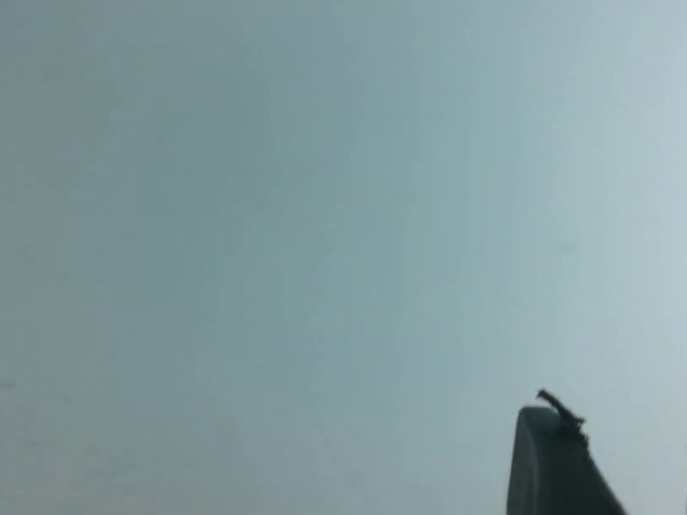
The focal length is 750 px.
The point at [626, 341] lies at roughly 0.442 metres from the camera.
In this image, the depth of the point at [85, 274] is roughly 0.407 metres.
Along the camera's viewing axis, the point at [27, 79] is 0.400 metres out.
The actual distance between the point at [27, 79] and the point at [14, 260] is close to 0.096 metres.
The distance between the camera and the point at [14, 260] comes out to 0.403 metres.
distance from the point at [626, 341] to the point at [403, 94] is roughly 0.194 metres
